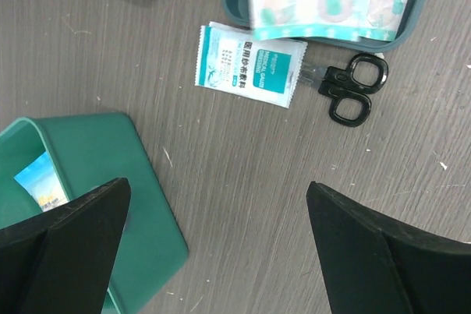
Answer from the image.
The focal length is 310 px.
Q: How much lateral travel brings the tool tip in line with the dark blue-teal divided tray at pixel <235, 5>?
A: 15 millimetres to the right
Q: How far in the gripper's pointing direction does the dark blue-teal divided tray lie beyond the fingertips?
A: 207 millimetres
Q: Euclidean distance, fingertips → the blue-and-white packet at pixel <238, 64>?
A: 174 millimetres
